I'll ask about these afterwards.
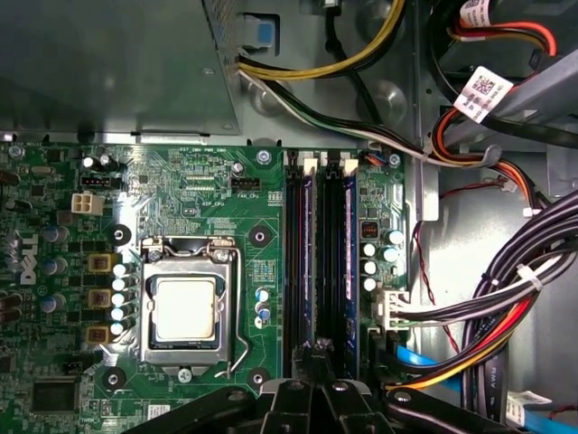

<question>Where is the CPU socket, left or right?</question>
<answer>left</answer>
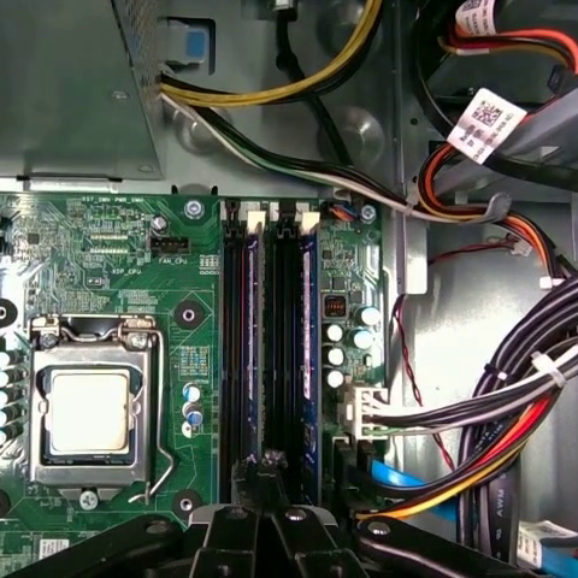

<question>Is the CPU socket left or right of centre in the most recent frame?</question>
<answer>left</answer>
